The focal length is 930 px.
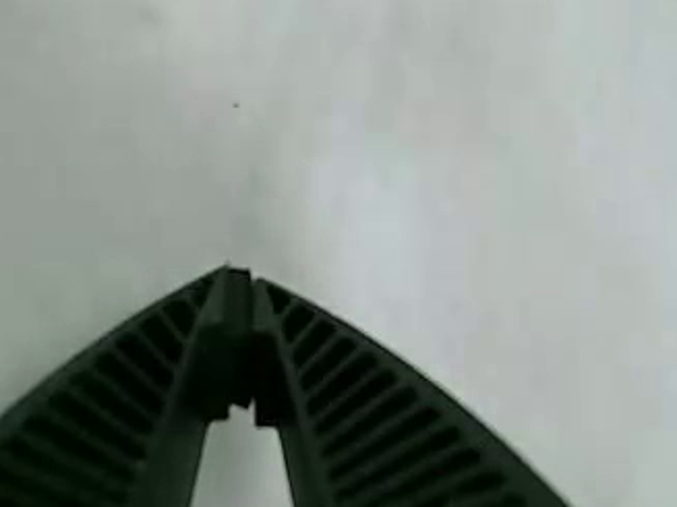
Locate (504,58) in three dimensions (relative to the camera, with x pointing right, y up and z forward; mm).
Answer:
(25, 29, 139)

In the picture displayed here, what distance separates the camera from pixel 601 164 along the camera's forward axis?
13.8cm

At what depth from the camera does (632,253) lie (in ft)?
0.451

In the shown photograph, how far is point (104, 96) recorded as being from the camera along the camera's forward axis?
14.9 centimetres

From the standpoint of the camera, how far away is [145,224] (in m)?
0.148

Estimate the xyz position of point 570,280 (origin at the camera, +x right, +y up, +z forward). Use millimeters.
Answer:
(34, -4, 139)

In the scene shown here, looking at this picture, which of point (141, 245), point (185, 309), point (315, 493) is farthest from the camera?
point (141, 245)

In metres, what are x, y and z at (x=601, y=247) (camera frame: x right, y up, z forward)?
(0.038, 0.001, 0.138)

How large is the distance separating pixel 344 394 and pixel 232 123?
58 mm

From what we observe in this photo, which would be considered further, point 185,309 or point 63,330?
point 63,330

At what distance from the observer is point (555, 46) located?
0.453 ft

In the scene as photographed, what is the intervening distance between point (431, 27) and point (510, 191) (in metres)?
0.027

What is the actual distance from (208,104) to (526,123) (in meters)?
0.049

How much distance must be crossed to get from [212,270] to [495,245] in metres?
0.043

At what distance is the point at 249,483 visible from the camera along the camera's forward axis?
14.7cm

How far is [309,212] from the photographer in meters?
0.144

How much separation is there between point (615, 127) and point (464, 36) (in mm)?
26

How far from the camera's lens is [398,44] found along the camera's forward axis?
142 millimetres

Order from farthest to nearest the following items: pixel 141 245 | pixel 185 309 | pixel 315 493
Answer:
pixel 141 245 → pixel 185 309 → pixel 315 493

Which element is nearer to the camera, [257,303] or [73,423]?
[73,423]

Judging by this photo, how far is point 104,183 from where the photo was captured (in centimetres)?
14.9

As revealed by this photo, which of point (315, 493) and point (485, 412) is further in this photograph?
point (485, 412)
